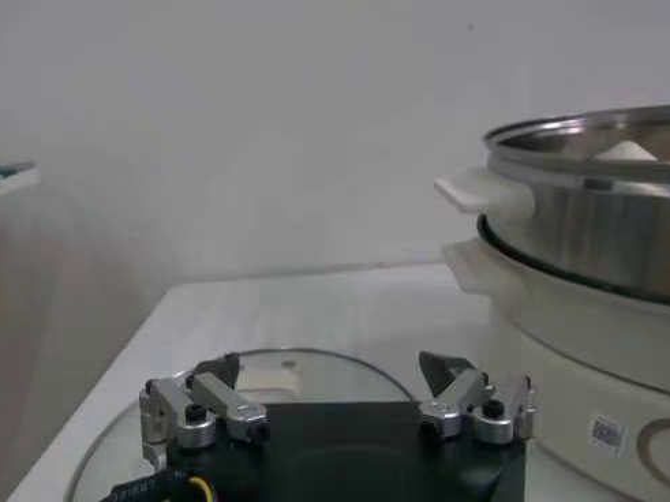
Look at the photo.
Not the pixel distance, the real one: how far is pixel (420, 251) from the steamer located at (631, 205) in millimeters? No need to be exact. Number only.
=> 460
Give the depth of pixel (403, 77) relative to the camera. I need it in millimeters. No need to be exact. Number only.
=> 608
Which sits in front relative to the camera, the steamer located at (631, 205) or pixel (442, 72)?
=> steamer located at (631, 205)
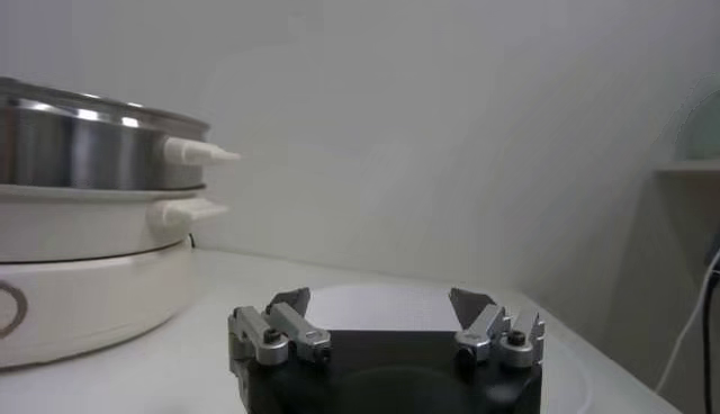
Not the pixel distance, the real one: how far is pixel (82, 45) from the steamer located at (91, 241) in millimeters? No need to be exact. Number only.
=> 572
Give the depth of the steamer located at (91, 241) relative to the camera. I need it in millimeters. No need to be exact. Number only.
=> 310
Which sits in front relative to the camera, pixel (284, 276) or pixel (394, 241)?
=> pixel (284, 276)
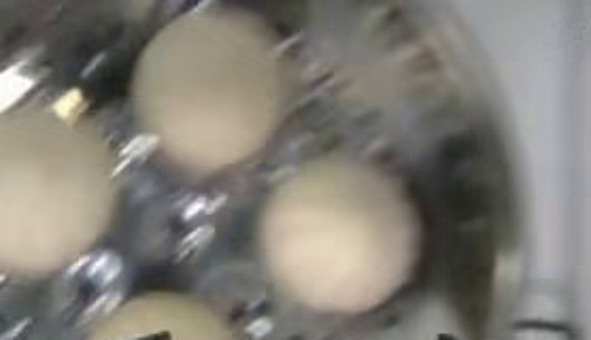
Not the pixel distance, the real one: how far is pixel (149, 39) from pixel (375, 307) in millimeters? No need to be exact. Number only.
=> 181
Give the depth of pixel (375, 307) relative to the camera. I need it in millimeters. No need to be exact. Number only.
=> 345
